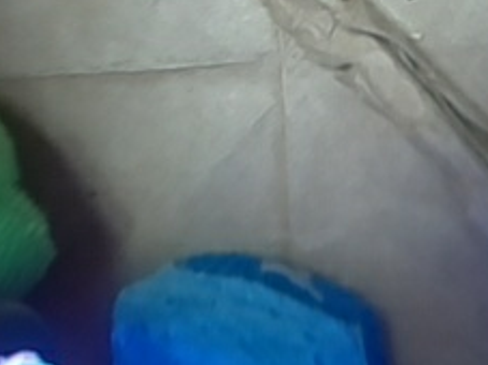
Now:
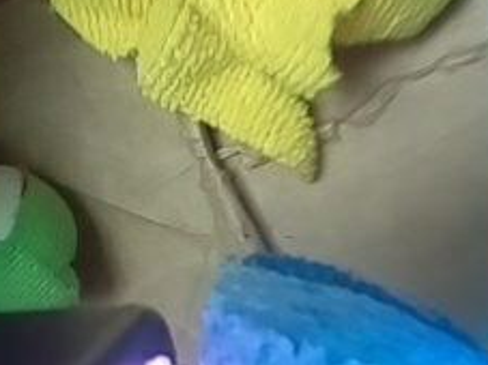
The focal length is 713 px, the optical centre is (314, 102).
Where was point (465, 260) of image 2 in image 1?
out of view
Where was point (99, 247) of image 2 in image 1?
[91, 155]
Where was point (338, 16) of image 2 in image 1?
out of view
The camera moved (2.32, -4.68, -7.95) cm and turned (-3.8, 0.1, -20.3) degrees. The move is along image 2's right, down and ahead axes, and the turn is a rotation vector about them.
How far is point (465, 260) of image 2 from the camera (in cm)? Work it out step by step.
Same point in image 1: out of view, so can't triangulate
Estimated depth ≈ 16.6 cm
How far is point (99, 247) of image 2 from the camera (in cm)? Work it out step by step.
Same point in image 1: (91, 155)
Lens distortion: small
Without the rotation = (91, 155) rotated by (3.8, -0.1, 20.3) degrees = (93, 28)
Shift in y = 28 − 247 = -219 px
Pixels from centre = 28 − 102 = -74 px
Depth = (focal length × move down − pixels from centre × move ahead) / shift = (713 × (-4.68) − (-74) × (-7.95)) / (-219) = (-3336.84 − 588.3) / (-219) = -3925.14 / (-219) = 17.9 cm
